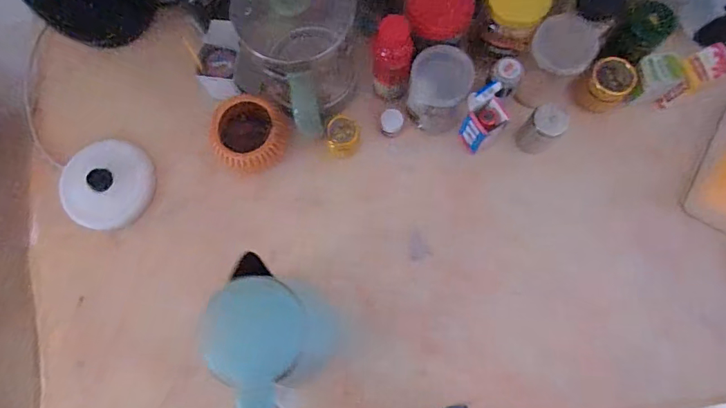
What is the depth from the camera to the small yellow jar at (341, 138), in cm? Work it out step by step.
Edge pixels: (342, 114), (342, 157)
Physical size parallel to the image plane ≈ 6.4 cm
Size in pixels = 157 - 114 = 43 px
Focal length ≈ 440 px
Distance = focal length · physical size / size in pixels = 440 · 6.4 / 43 = 65.5 cm
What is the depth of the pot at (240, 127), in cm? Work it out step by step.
Edge pixels: (209, 133), (289, 133)
Physical size parallel to the image plane ≈ 12.1 cm
Size in pixels = 289 - 209 = 80 px
Distance = focal length · physical size / size in pixels = 440 · 12.1 / 80 = 66.5 cm
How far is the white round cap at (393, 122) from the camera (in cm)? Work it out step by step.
Edge pixels: (392, 108), (392, 136)
Physical size parallel to the image plane ≈ 4.4 cm
Size in pixels = 136 - 108 = 28 px
Distance = focal length · physical size / size in pixels = 440 · 4.4 / 28 = 69.1 cm
